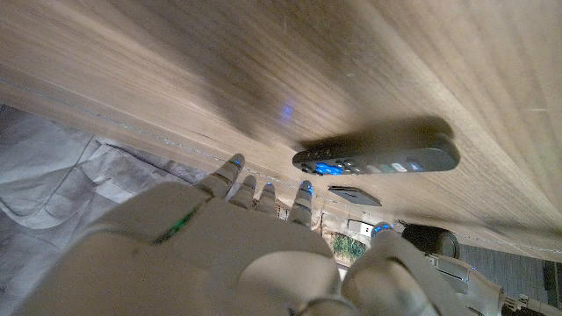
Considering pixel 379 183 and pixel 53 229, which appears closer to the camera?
pixel 379 183

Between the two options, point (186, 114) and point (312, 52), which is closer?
point (312, 52)

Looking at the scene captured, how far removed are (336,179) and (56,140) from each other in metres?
0.644

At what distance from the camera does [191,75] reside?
138 mm

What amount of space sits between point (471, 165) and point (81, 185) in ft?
2.352

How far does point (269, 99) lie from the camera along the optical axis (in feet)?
0.467

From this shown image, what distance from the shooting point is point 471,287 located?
337 millimetres

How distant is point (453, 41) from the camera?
0.073 meters

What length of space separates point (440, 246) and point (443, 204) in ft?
0.898

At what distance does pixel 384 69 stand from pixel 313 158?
3.96 inches

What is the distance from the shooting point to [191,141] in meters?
0.315

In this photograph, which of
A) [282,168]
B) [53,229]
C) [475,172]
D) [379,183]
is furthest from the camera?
[53,229]

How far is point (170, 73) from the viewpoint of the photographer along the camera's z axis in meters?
0.142

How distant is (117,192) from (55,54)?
447mm

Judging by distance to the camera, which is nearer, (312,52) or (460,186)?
(312,52)

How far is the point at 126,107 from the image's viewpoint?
241 mm

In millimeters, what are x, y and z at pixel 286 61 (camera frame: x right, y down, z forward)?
(1, -51, 104)

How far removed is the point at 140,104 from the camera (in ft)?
0.710

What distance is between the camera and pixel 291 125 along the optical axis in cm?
17.1

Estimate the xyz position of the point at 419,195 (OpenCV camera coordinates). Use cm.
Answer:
(18.6, 3.9, 26.9)

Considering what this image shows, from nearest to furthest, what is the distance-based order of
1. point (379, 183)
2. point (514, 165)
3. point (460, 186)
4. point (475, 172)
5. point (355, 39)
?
1. point (355, 39)
2. point (514, 165)
3. point (475, 172)
4. point (460, 186)
5. point (379, 183)

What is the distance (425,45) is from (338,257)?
0.892 meters

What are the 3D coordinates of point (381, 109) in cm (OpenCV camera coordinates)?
(6.0, -3.2, 12.0)
